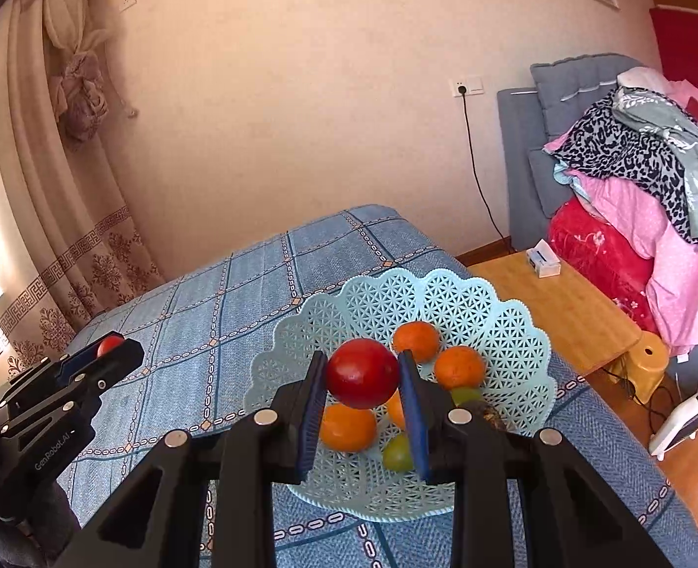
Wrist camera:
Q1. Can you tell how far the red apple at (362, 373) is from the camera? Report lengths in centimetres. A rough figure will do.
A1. approx. 11cm

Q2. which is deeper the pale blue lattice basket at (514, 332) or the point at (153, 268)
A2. the point at (153, 268)

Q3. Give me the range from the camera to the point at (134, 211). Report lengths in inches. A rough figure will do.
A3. approx. 40in

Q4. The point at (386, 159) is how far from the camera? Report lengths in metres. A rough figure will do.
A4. approx. 1.19m

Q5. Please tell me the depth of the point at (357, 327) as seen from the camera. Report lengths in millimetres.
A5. approx. 281mm

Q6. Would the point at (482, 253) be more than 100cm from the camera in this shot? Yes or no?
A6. yes

